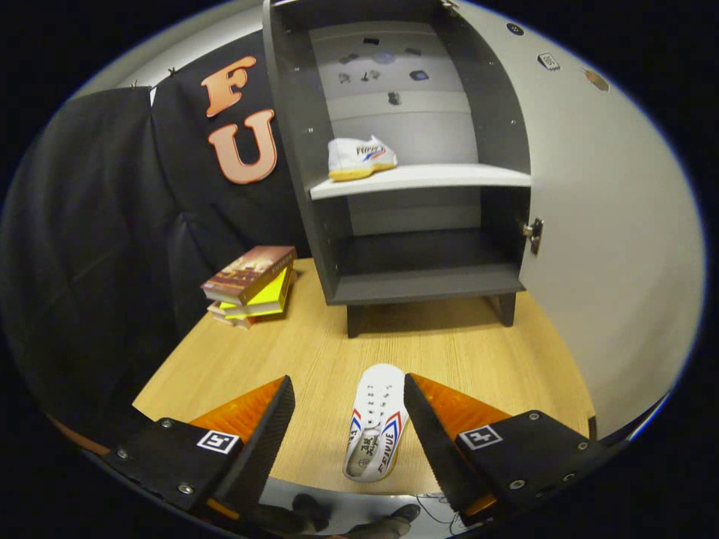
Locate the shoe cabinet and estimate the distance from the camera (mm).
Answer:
(404, 186), 296 mm

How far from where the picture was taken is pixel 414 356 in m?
0.397

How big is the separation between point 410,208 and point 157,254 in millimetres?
932

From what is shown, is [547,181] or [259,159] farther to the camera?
[259,159]

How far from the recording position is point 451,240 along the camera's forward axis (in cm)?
52.2

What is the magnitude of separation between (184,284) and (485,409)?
3.566ft

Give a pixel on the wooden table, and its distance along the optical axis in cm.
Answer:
[314, 360], 42.5 cm

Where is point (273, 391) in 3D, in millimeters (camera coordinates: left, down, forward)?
(48, 78, 116)

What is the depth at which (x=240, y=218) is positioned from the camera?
32.38 inches

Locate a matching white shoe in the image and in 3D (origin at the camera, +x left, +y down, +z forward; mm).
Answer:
(359,156), at (-2, -186, 318)

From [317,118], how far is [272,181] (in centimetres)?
42.1

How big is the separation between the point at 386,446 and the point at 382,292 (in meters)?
0.265

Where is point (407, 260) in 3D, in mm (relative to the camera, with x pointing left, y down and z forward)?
(-94, -21, 470)

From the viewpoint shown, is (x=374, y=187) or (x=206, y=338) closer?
(x=374, y=187)

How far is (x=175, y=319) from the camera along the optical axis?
79.0 centimetres

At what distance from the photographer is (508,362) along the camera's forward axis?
1.099 ft

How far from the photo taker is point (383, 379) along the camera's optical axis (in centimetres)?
32.3

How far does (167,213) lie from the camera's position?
0.743 meters

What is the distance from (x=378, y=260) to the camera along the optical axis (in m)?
0.484

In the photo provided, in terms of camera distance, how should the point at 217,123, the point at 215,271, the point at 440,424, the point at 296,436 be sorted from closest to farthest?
the point at 440,424 < the point at 296,436 < the point at 217,123 < the point at 215,271

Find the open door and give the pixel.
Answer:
[598, 224]
